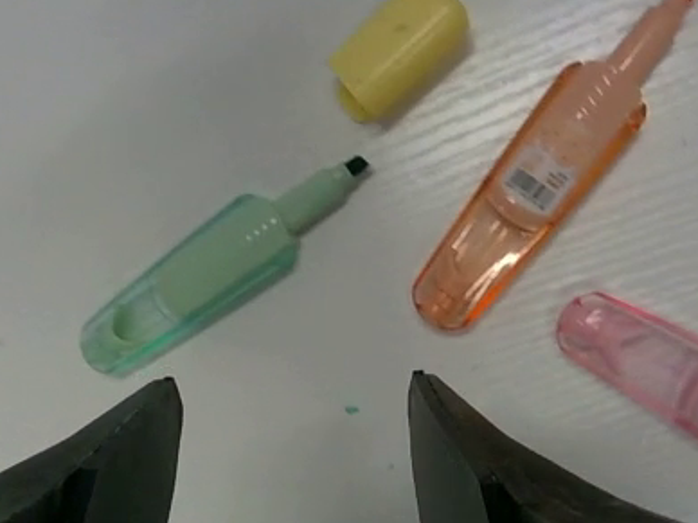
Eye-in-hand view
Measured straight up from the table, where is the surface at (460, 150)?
0.0 centimeters
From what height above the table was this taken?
22.2 centimeters
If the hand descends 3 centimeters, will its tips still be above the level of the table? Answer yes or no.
Yes
